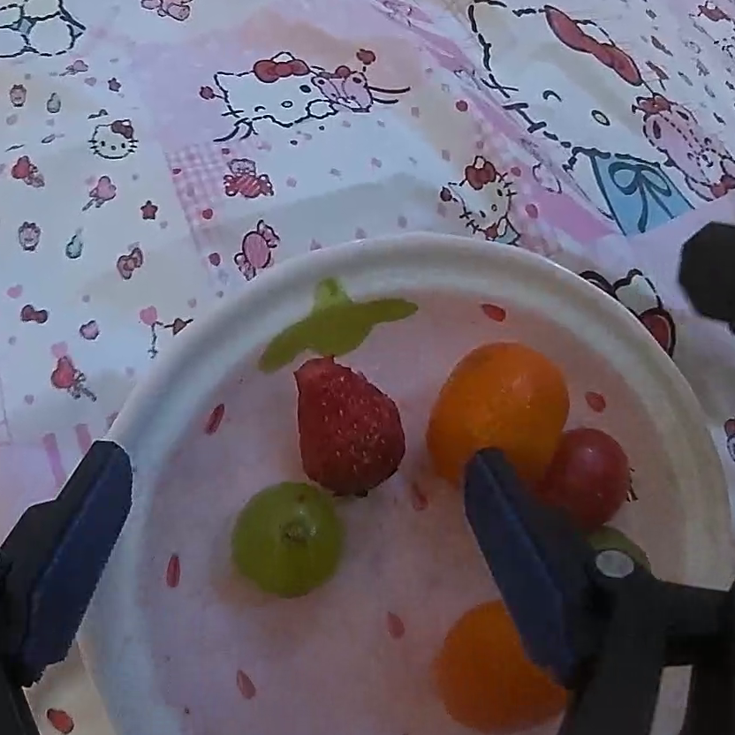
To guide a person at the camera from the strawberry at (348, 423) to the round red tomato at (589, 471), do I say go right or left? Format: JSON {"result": "right"}
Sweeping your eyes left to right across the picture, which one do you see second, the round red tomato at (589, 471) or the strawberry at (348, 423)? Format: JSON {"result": "the round red tomato"}
